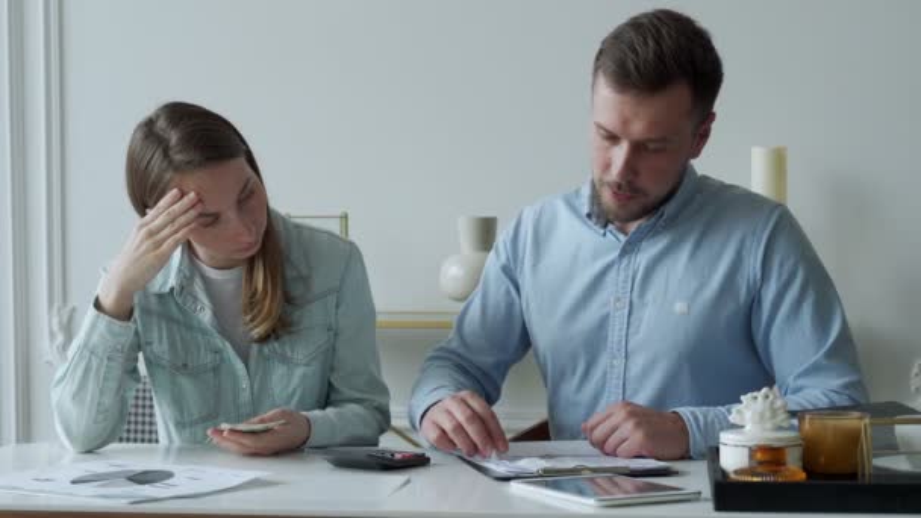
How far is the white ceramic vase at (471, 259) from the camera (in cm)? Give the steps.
Opposite edges: (484, 215), (452, 300)
Real span ≈ 18.5 cm
Span in pixels = sqrt((484 - 452)^2 + (300 - 215)^2) = 91 px
Focal length ≈ 2130 px
Distance = focal length * real span / span in pixels = 2130 * 18.5 / 91 = 433.0 cm
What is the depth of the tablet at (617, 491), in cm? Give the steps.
Opposite edges: (513, 491), (700, 492)
Real span ≈ 22.5 cm
Span in pixels = sqrt((700 - 513)^2 + (492 - 491)^2) = 187 px
Distance = focal length * real span / span in pixels = 2130 * 22.5 / 187 = 256.3 cm
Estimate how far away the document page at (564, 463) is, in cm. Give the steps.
Opposite edges: (472, 467), (665, 462)
Real span ≈ 25.0 cm
Span in pixels = sqrt((665 - 472)^2 + (467 - 462)^2) = 193 px
Distance = focal length * real span / span in pixels = 2130 * 25.0 / 193 = 275.9 cm
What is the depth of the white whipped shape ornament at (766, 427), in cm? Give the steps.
Opposite edges: (765, 387), (765, 480)
Real span ≈ 11.2 cm
Span in pixels = 480 - 387 = 93 px
Distance = focal length * real span / span in pixels = 2130 * 11.2 / 93 = 256.5 cm
